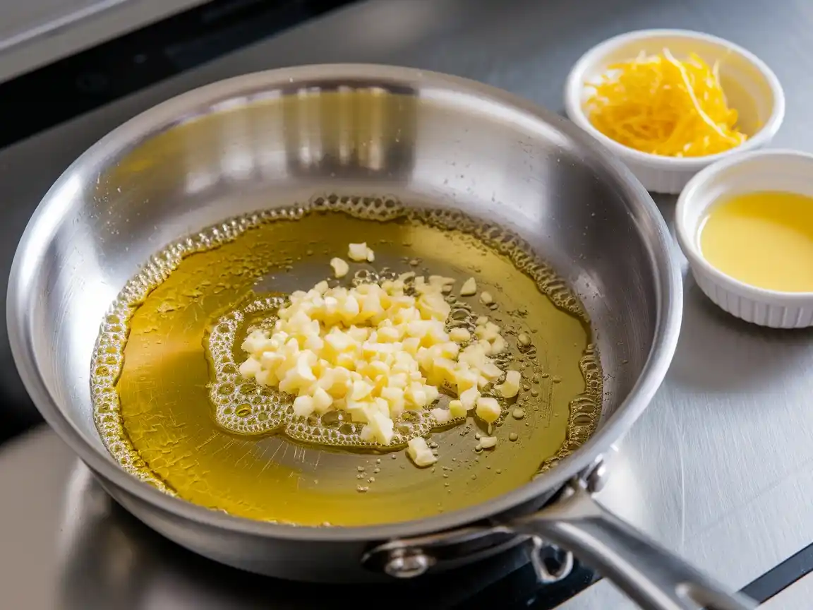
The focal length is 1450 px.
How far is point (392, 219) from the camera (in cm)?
61.7
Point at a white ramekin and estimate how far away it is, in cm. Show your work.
Position in the image: (733, 80)
Edge pixels: (564, 92), (784, 102)
Span in the image = sqrt((784 - 564)**2 + (102 - 92)**2) = 220 px
Real span ~ 9.8 cm
Depth = focal length * real span / span in the image = 1450 * 9.8 / 220 = 64.6 cm
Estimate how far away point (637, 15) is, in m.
0.72
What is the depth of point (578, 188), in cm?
58.6
